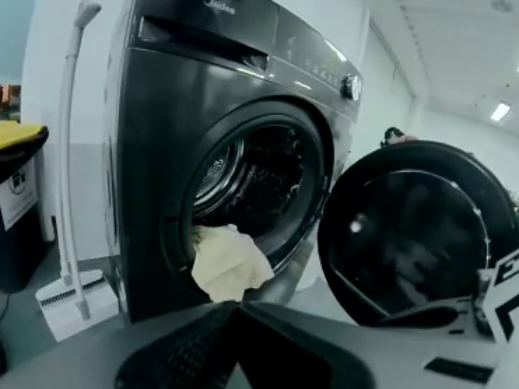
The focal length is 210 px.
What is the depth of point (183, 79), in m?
0.244
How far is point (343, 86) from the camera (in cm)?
42.9
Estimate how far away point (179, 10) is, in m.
0.206
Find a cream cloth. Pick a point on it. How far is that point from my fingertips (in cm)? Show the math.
Where the fingertips would meet: at (246, 292), depth ≈ 11.0 cm
Cream cloth: at (230, 263), depth ≈ 37.9 cm
Ahead = object depth - fingertip depth = 37.9 - 11.0 = 26.9 cm
Right of the fingertips ≈ -1.2 cm
Down from the fingertips ≈ 7.4 cm
Distance = sqrt(ahead^2 + right^2 + down^2) = sqrt(26.9^2 + (-1.2)^2 + 7.4^2) = 27.9 cm
